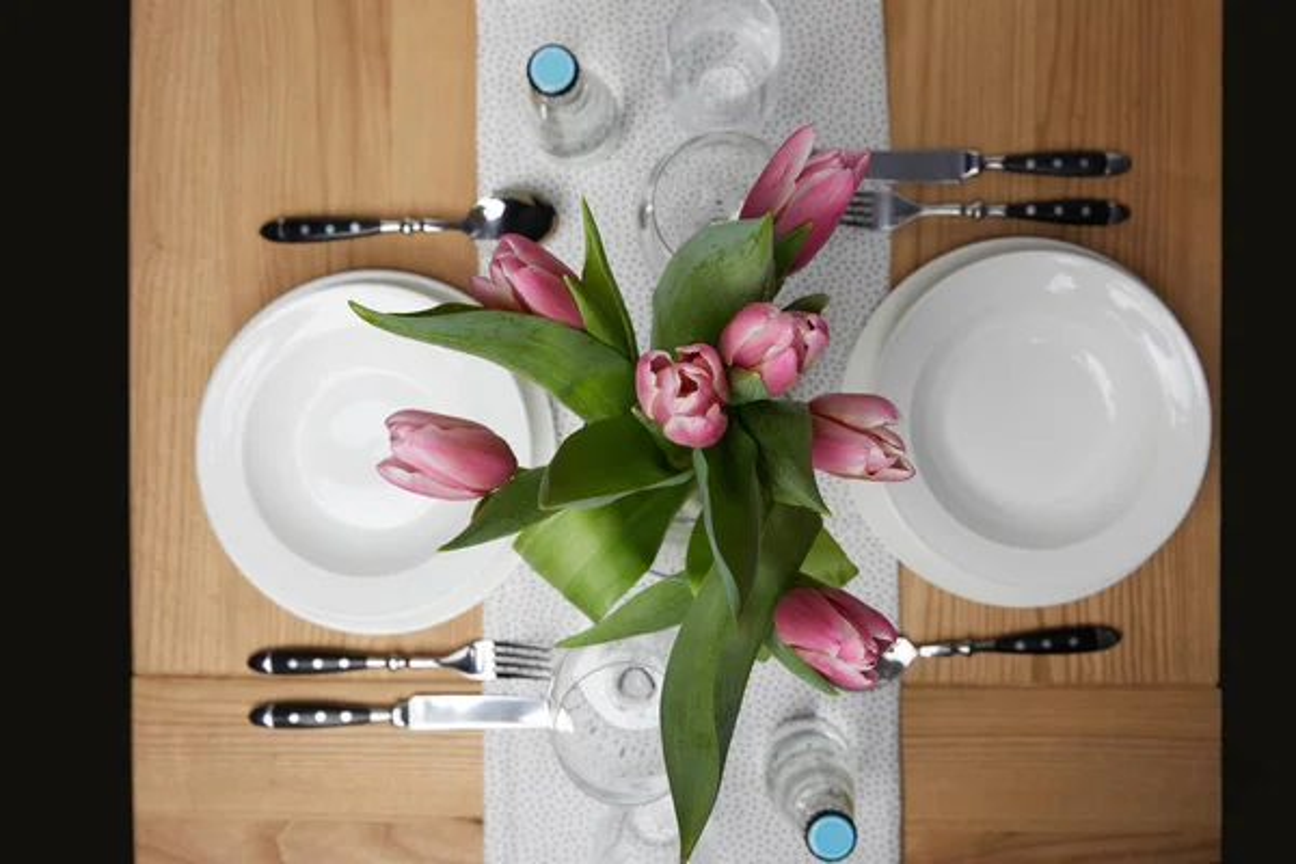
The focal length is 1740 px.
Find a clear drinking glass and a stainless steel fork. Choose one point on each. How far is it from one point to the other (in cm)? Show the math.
Clear drinking glass: at (610, 722), depth ≈ 107.4 cm
Stainless steel fork: at (456, 659), depth ≈ 116.0 cm
Gap in the image plane ≈ 10.8 cm
Depth gap = 116.0 − 107.4 = 8.6 cm
Distance = √(gap in the image plane² + depth gap²) = √(10.8² + 8.6²) = 13.8 cm
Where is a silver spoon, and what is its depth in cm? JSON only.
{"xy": [474, 221], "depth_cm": 115.6}
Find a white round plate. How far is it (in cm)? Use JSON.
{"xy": [335, 448], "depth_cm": 115.4}
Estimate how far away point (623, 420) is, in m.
0.878
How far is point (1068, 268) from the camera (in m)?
1.116
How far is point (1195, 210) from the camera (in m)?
1.168
